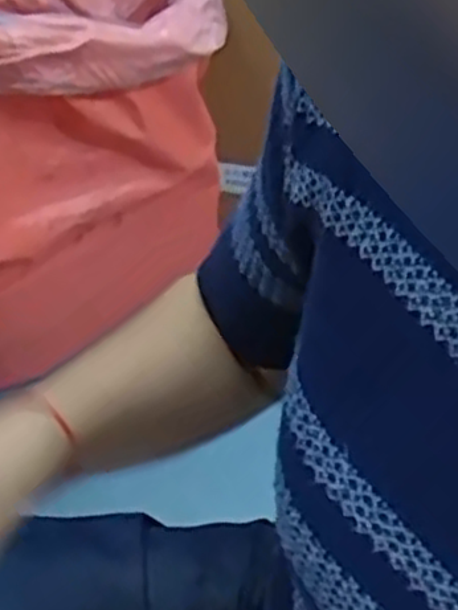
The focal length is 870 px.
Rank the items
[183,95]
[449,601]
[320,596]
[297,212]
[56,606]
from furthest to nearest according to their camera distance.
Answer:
[183,95] → [56,606] → [297,212] → [320,596] → [449,601]

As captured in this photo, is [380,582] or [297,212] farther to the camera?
[297,212]

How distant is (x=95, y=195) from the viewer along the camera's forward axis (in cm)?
114.7

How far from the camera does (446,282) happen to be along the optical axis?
24.9cm

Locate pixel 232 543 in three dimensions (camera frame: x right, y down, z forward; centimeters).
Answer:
(0.2, 17.0, 62.3)

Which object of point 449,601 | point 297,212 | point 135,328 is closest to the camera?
point 449,601

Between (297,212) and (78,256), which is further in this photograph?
(78,256)

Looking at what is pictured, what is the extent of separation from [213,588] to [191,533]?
0.068 meters

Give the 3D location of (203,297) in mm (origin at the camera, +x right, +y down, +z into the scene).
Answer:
(-14, -4, 455)

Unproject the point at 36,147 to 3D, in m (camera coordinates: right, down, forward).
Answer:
(-0.240, -0.196, 1.069)

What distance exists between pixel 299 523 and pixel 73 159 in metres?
0.879

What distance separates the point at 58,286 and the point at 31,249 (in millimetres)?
97

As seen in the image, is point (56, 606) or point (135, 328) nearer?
point (135, 328)

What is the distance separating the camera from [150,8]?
1193 millimetres

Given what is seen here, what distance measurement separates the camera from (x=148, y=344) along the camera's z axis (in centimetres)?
42.8

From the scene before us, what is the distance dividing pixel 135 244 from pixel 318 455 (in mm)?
1008

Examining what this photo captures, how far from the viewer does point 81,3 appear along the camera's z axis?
1158 millimetres

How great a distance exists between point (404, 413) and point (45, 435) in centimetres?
15.2

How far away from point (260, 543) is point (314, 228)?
0.364 m

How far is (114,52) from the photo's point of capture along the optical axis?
0.966m

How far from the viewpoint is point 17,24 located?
961mm

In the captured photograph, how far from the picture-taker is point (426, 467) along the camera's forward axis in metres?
0.252

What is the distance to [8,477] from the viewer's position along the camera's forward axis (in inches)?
12.74
